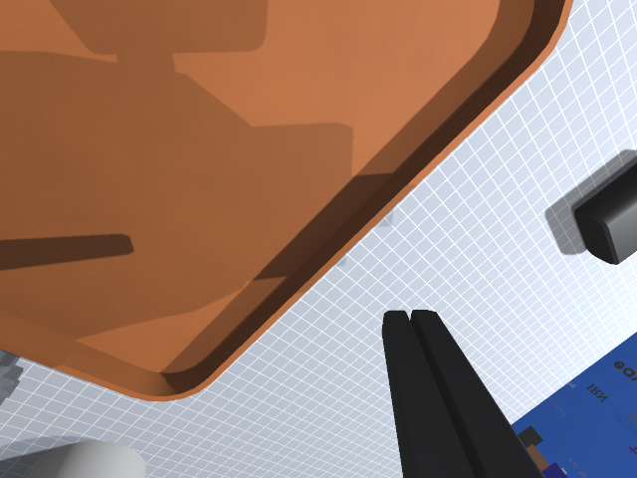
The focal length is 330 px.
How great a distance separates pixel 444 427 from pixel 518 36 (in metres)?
0.146

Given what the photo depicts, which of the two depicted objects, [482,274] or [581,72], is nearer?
[581,72]

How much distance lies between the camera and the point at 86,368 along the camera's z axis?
0.465 ft

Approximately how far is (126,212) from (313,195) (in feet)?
0.243

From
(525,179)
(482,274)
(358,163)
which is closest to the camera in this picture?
(358,163)

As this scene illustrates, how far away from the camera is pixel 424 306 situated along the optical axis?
0.626 ft

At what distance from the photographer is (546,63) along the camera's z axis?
0.466 ft

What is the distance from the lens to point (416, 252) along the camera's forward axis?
0.564ft

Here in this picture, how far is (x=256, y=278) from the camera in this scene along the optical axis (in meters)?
0.154

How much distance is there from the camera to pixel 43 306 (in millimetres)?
137

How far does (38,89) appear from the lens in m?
0.105

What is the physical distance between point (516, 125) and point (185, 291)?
0.169 meters

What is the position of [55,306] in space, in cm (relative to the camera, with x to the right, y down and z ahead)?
(-11.1, 2.8, 13.8)

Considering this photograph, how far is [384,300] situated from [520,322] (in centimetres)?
10.5

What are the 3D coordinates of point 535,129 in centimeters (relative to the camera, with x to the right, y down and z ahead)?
(10.3, -5.1, 15.5)

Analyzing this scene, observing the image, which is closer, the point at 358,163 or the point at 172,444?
the point at 358,163

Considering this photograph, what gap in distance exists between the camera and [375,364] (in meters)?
0.204
